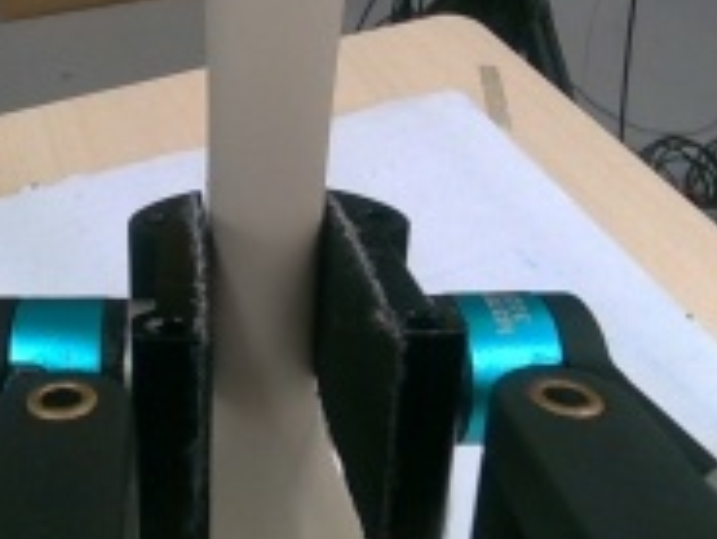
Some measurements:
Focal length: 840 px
- Give the depth of the spot at (451, 358) relative to the camera. Reply in plain English.
- The spot at (451, 358) appears at a camera distance of 79 mm.
- Tell me which of the spot at (9, 339) and the spot at (71, 1) sits nearer to the lens. Reply in plain English.
- Of the spot at (9, 339) and the spot at (71, 1), the shallower in depth is the spot at (9, 339).
- How far are the spot at (571, 424) and the spot at (71, 1) from each other? Reply in plain English.
- Straight-line distance, the spot at (571, 424) to the spot at (71, 1): 1895 mm.
- If you measured straight from the spot at (149, 393) to the spot at (9, 339) with a ruler, what would you get? Reply in plain English.
- The real-world distance between the spot at (149, 393) and the spot at (9, 339) is approximately 16 mm.
- What's the camera depth reading for the spot at (393, 374)? Reply in plain English.
- From the lens, the spot at (393, 374) is about 80 mm away.
- Check the photo: how much farther is the spot at (44, 52) than the spot at (571, 424)? Reply in plain English.
- From the camera, the spot at (44, 52) is more distant than the spot at (571, 424) by 1540 mm.
- I'd like the distance from the camera to the spot at (149, 393). Reply in plain English.
- The range from the camera to the spot at (149, 393) is 75 mm.
